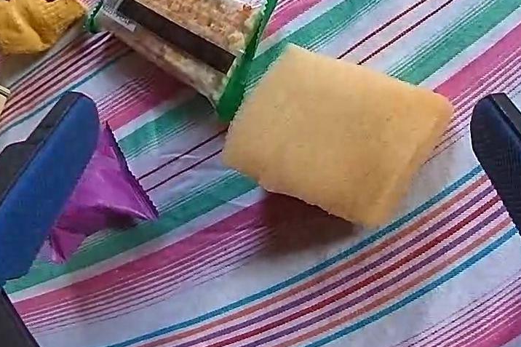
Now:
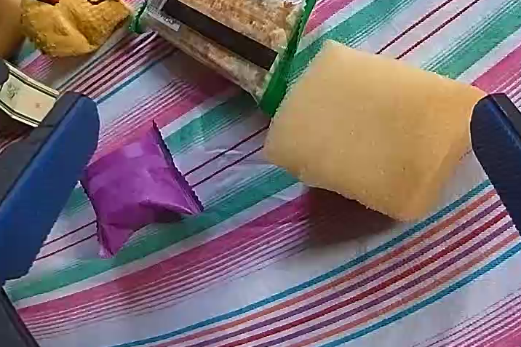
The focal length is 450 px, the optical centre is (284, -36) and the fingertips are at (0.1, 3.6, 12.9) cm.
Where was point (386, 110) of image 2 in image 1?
[350, 115]
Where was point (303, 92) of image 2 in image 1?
[263, 96]
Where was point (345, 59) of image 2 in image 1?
[307, 63]
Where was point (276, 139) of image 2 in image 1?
[235, 143]
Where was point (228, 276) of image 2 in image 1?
[185, 283]
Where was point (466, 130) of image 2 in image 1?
[429, 136]
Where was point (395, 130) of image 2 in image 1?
[359, 136]
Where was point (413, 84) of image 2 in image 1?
[377, 90]
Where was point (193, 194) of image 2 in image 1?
[147, 199]
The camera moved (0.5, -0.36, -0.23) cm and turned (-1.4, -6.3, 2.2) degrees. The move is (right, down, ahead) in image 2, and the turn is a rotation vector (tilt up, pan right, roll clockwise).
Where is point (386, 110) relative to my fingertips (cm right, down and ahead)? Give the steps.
Match in image 1: (350, 115)
Lens distortion: too large to triangulate
Depth by eye ≈ 15.1 cm
Right of the camera ≈ 3.6 cm
Down from the camera ≈ 5.2 cm
From the fingertips = (right, down, depth) - fingertips = (3.6, 5.2, 15.1) - (0.1, 3.6, 12.9) = (3.5, 1.6, 2.2) cm
Is that point where the fingertips would close? no
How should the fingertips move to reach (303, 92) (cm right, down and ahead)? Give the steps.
Match in image 1: (263, 96)
Lens distortion: small
With the camera's turn undone = (263, 96) rotated by (1.4, 6.3, -2.2) degrees = (317, 84)
Parallax in x = 317 - 303 = 14 px
Pixels from centre = 317 - 284 = 33 px
Depth = (focal length × move right - pixels from centre × move ahead) / parallax = (450 × 0.5 - 33 × (-0.23)) / 14 = (225 - (-7.59)) / 14 = 232.59 / 14 = 16.6 cm
Right of the camera ≈ 0.7 cm
Down from the camera ≈ 4.9 cm
From the fingertips = (right, down, depth) - fingertips = (0.7, 4.9, 16.6) - (0.1, 3.6, 12.9) = (0.6, 1.3, 3.7) cm
Is that point where the fingertips would close? no
